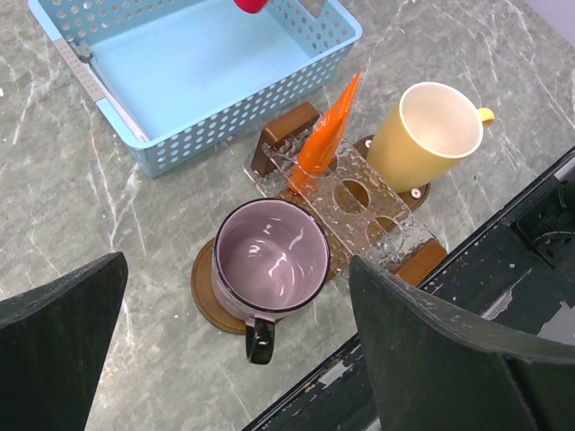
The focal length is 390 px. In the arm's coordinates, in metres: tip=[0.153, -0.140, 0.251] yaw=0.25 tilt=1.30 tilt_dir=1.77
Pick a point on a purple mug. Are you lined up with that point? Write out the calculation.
Purple mug: at (273, 260)
Spot straight below the gripper: (198, 336)
Gap right in the picture: about 0.063 m
Gap up in the picture: about 0.066 m
Picture right, in the arm's axes = (cos(yaw), sin(yaw)) = (cos(0.25), sin(0.25)) = (0.969, 0.247)
Picture up, in the arm's axes = (-sin(yaw), cos(yaw)) = (-0.247, 0.969)
Move = gap right * picture right + gap up * picture up = 0.063 * (0.969, 0.247) + 0.066 * (-0.247, 0.969) = (0.045, 0.080) m
Target = tip + move = (0.153, -0.140) + (0.045, 0.080) = (0.198, -0.060) m
Length of the move = sqrt(0.045^2 + 0.080^2) = 0.092 m
Lined up (within 0.02 m)? 0.092 >= 0.02, so no
